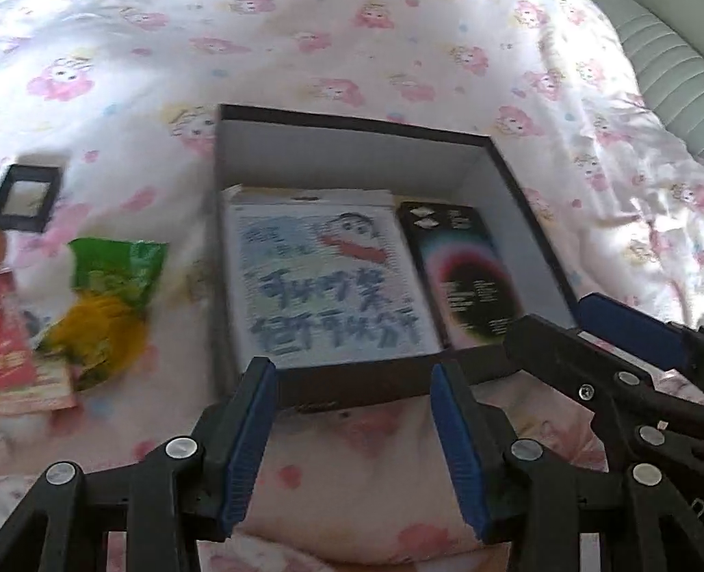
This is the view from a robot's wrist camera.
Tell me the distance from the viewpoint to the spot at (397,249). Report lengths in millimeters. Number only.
390

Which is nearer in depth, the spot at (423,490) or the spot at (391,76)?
spot at (423,490)

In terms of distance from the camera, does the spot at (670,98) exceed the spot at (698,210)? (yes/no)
Yes

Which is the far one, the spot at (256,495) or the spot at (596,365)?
spot at (256,495)

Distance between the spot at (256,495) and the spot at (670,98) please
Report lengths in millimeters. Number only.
1095

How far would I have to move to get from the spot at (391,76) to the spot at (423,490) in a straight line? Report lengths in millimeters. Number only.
599

